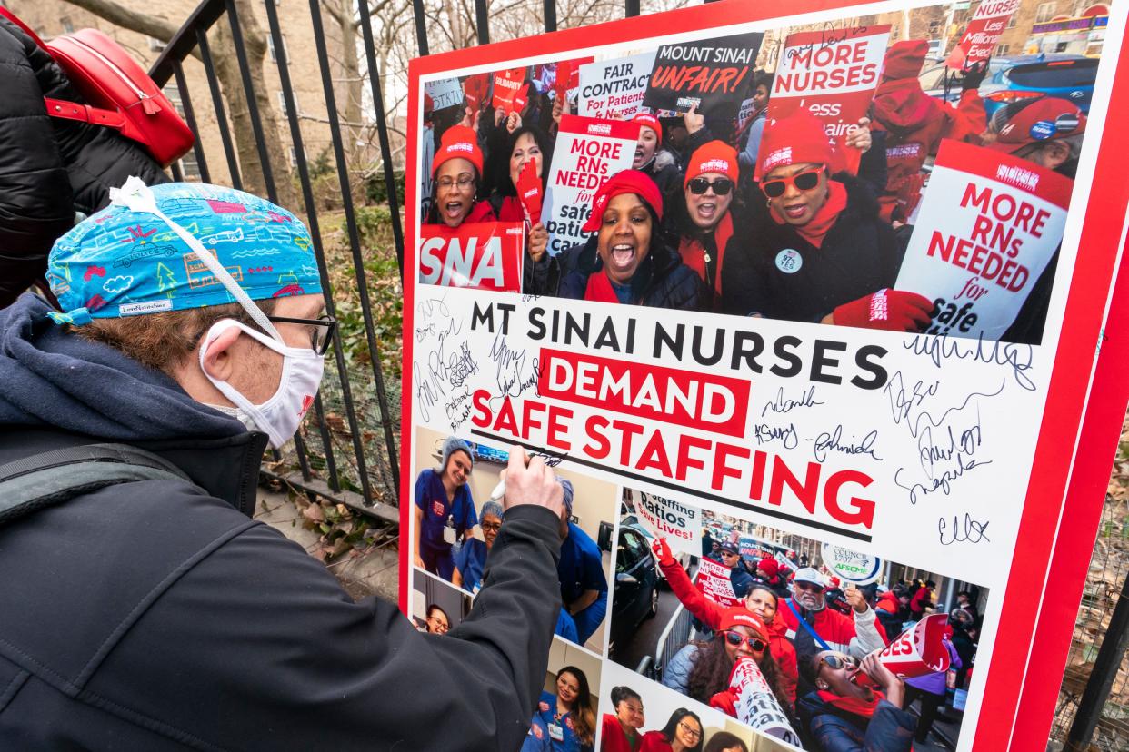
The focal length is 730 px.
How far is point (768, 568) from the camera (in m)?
0.509
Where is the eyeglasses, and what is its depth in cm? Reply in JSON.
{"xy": [316, 331], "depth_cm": 64.2}
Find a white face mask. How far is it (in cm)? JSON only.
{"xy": [287, 392], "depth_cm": 62.7}
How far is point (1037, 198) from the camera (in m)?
0.400
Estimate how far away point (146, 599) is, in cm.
40.4
